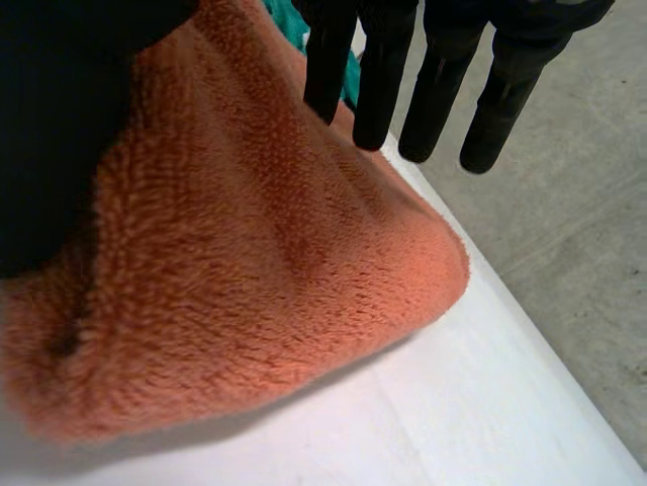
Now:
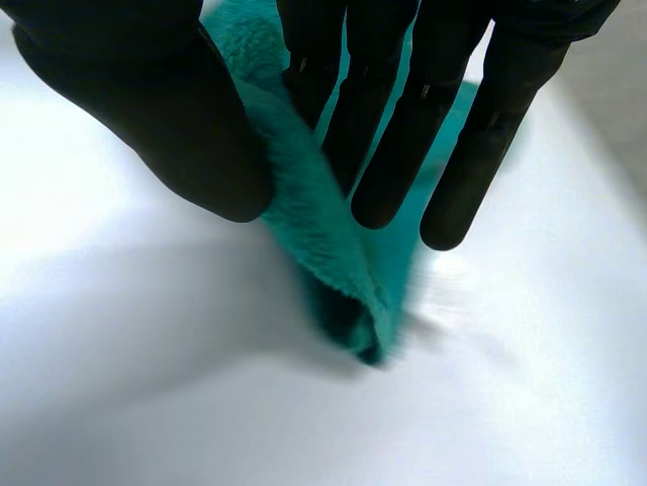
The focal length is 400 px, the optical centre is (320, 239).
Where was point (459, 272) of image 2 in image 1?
[514, 460]
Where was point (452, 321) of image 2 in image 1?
out of view
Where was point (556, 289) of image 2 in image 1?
[588, 458]
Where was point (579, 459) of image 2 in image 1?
out of view
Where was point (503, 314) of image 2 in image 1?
out of view
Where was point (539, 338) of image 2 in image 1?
out of view
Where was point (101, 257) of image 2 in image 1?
out of view
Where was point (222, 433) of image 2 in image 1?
out of view
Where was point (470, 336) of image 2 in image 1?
out of view
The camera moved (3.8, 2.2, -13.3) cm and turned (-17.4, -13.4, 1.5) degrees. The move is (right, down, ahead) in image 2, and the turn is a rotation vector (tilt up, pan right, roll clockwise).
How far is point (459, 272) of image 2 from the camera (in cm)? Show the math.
Same point in image 1: (514, 460)
Lens distortion: small
Without the rotation = (514, 460) rotated by (17.4, 13.4, -1.5) degrees = (619, 334)
Shift in x = 619 - 459 = 160 px
Pixels from centre = 619 - 320 = 299 px
Depth = (focal length · move right - pixels from centre · move ahead) / shift = (400 · 3.8 - 299 · (-13.3)) / 160 = (1520 - (-3976.7)) / 160 = 5496.7 / 160 = 34.4 cm
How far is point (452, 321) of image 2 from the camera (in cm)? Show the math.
Same point in image 1: out of view, so can't triangulate
Depth by eye ≈ 30.7 cm
